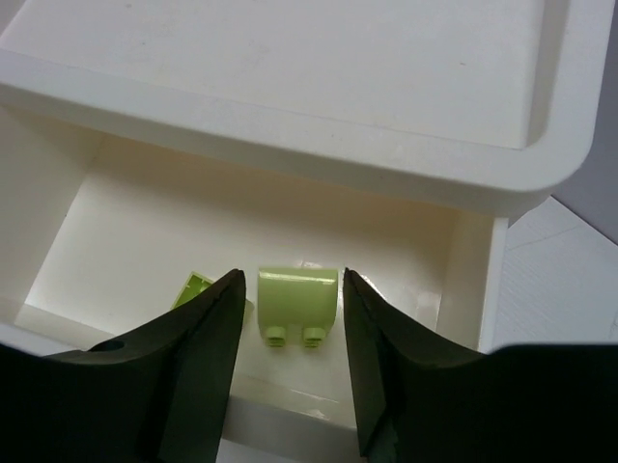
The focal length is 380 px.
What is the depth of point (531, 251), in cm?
36.5
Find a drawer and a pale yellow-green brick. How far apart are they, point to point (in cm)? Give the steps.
Drawer: pixel (117, 261), depth: about 21.7 cm
Pale yellow-green brick: pixel (297, 302), depth: about 16.0 cm
Offset in the image plane: about 10.7 cm
Depth offset = 21.7 - 16.0 = 5.7 cm
Distance = sqrt(offset in the image plane^2 + depth offset^2) = sqrt(10.7^2 + 5.7^2) = 12.1 cm
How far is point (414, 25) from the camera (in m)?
0.161
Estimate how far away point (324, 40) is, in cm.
16.2
